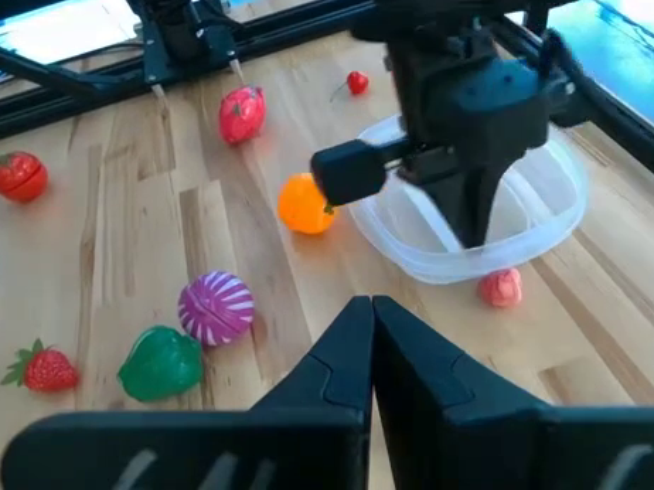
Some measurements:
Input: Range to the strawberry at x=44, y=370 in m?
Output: About 0.338 m
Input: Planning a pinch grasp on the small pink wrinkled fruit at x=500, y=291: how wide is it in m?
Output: About 0.029 m
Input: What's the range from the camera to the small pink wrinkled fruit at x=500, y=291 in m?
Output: About 0.327 m
